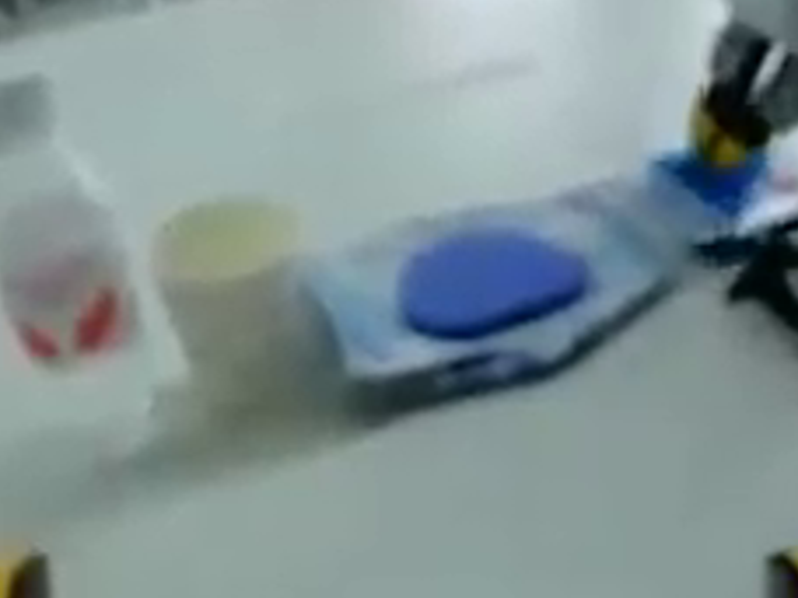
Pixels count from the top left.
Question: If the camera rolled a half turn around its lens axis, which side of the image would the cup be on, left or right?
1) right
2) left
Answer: 1

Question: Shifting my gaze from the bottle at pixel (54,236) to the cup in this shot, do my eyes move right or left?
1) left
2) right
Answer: 2

